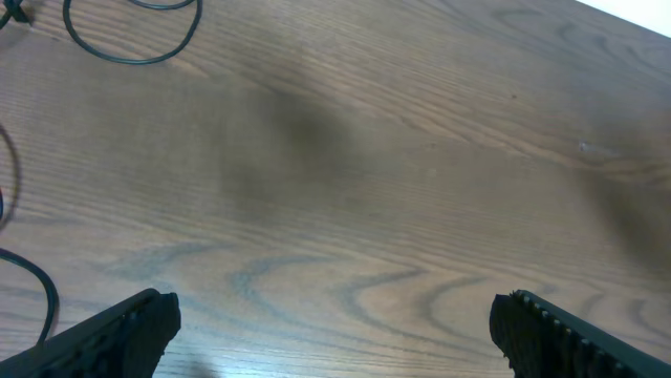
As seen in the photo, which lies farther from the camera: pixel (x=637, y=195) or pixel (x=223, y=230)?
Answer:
Pixel (x=637, y=195).
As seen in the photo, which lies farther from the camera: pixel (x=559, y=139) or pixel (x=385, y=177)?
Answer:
Pixel (x=559, y=139).
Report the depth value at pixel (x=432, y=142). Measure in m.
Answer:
Approx. 0.451 metres.
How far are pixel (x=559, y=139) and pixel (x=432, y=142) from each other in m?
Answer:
Approx. 0.227 metres.
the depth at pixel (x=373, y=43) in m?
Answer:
Approx. 0.467 metres.
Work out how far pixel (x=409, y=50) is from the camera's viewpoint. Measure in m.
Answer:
Approx. 0.481 metres.
